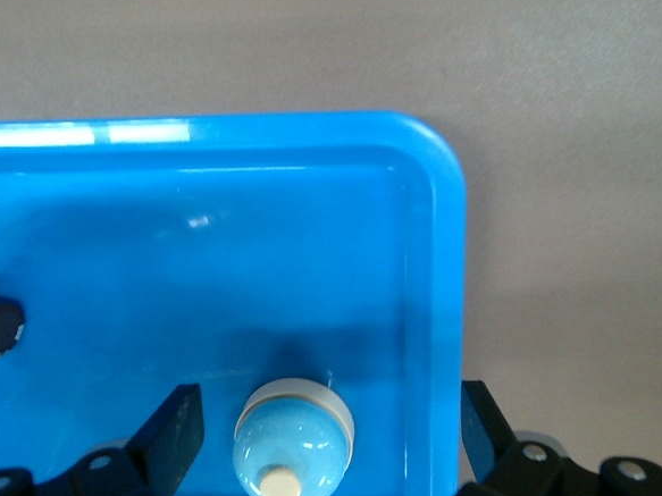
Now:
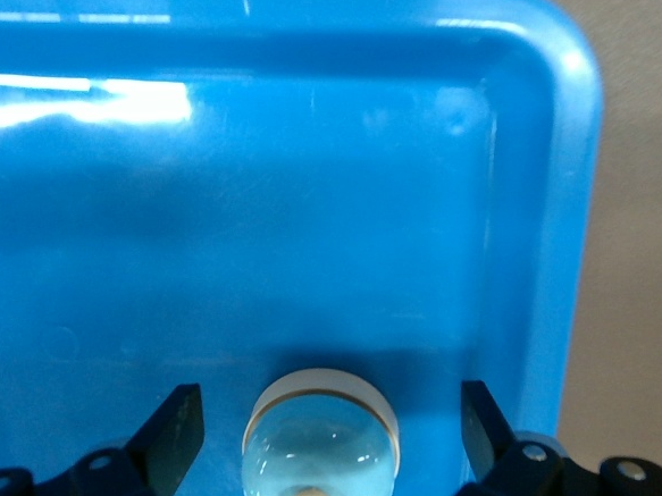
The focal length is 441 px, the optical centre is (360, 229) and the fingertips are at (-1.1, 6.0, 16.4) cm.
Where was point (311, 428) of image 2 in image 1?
[281, 423]
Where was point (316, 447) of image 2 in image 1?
[284, 437]
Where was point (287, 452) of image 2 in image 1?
[264, 441]
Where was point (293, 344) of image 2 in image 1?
[269, 360]
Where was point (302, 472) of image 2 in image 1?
[275, 455]
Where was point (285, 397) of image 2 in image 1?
[263, 401]
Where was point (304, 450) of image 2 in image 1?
[276, 439]
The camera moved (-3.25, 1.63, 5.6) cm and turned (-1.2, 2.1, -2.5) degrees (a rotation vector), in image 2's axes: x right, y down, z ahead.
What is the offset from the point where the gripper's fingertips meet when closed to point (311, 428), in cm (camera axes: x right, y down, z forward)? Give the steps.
Same point in image 1: (281, 423)
Lens distortion: small
With the camera's turn undone = (281, 423) rotated by (1.2, -2.1, 2.5) degrees = (257, 410)
Disparity in x = 257 − 311 = -54 px
Pixels from centre = 257 − 360 = -103 px
Depth = (focal length × move right − pixels from centre × move ahead) ÷ disparity = (441 × (-3.25) − (-103) × 5.6) ÷ (-54) = (-1433.25 − (-576.8)) ÷ (-54) = -856.45 ÷ (-54) = 15.9 cm
Right of the camera = (x − centre x) × depth ÷ focal length = (311 − 360) × 15.9 ÷ 441 = -1.8 cm
Down from the camera = (y − centre y) × depth ÷ focal length = (428 − 229) × 15.9 ÷ 441 = 7.2 cm
From the fingertips = (right, down, depth) − fingertips = (-1.8, 7.2, 15.9) − (-1.1, 6.0, 16.4) = (-0.7, 1.2, -0.5) cm
If I closed now, would that point be between the fingertips? maybe
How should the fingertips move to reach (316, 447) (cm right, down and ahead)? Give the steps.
Same point in image 1: (284, 437)
Lens distortion: small
With the camera's turn undone = (284, 437) rotated by (1.2, -2.1, 2.5) degrees = (259, 423)
Disparity in x = 259 − 316 = -57 px
Pixels from centre = 259 − 360 = -101 px
Depth = (focal length × move right − pixels from centre × move ahead) ÷ disparity = (441 × (-3.25) − (-101) × 5.6) ÷ (-57) = (-1433.25 − (-565.6)) ÷ (-57) = -867.65 ÷ (-57) = 15.2 cm
Right of the camera = (x − centre x) × depth ÷ focal length = (316 − 360) × 15.2 ÷ 441 = -1.5 cm
Down from the camera = (y − centre y) × depth ÷ focal length = (447 − 229) × 15.2 ÷ 441 = 7.5 cm
From the fingertips = (right, down, depth) − fingertips = (-1.5, 7.5, 15.2) − (-1.1, 6.0, 16.4) = (-0.4, 1.5, -1.2) cm
If I closed now, would that point be between the fingertips? maybe
